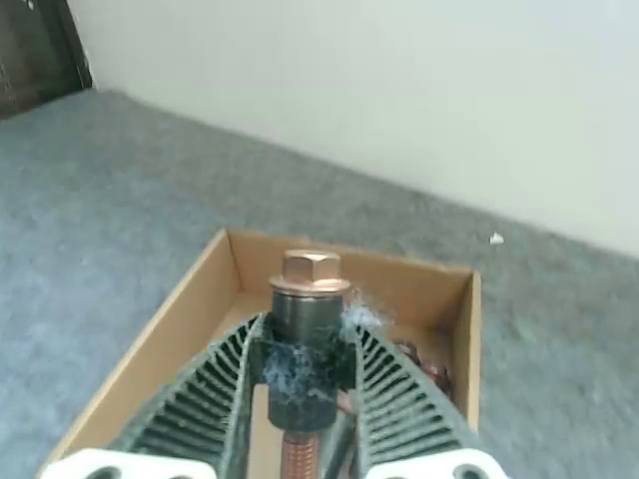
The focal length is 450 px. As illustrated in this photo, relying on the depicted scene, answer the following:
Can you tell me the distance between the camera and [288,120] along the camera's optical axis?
44.4 centimetres

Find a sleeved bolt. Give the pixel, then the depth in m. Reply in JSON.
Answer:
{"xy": [311, 274], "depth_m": 0.110}

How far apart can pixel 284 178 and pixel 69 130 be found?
274 mm

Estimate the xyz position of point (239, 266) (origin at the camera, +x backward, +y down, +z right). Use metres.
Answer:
(-0.288, 0.017, -0.059)

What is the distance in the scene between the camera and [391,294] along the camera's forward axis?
0.27 meters

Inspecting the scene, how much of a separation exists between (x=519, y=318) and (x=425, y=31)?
211 millimetres

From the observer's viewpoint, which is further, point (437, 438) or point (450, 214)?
point (450, 214)

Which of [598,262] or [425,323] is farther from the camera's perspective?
[598,262]

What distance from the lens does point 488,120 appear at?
33.5cm

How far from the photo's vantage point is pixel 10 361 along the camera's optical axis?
26.6 centimetres

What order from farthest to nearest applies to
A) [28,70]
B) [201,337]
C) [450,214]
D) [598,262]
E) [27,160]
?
[28,70] → [27,160] → [450,214] → [598,262] → [201,337]

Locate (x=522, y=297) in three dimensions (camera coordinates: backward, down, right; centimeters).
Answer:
(-29.6, 3.8, 12.5)

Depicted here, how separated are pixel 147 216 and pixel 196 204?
41 millimetres

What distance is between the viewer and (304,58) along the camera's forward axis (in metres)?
0.40

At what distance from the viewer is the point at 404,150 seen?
38.7 cm

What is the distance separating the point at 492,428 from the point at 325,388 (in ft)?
0.50

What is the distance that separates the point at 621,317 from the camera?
28.1 centimetres

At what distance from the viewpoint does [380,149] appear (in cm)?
40.0
